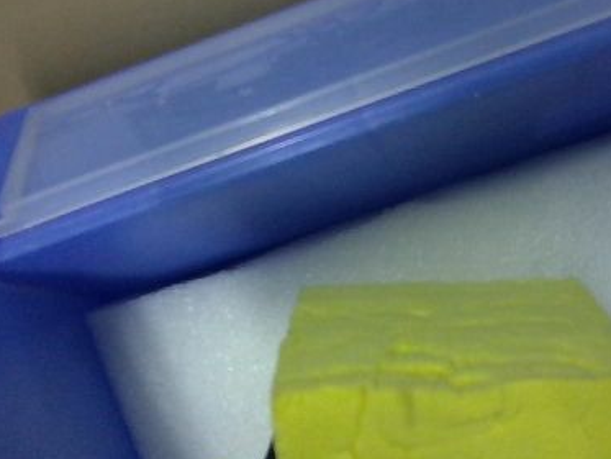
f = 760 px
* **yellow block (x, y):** (x=466, y=423)
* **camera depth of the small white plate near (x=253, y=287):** Not in view.
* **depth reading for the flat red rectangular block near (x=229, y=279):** Not found.
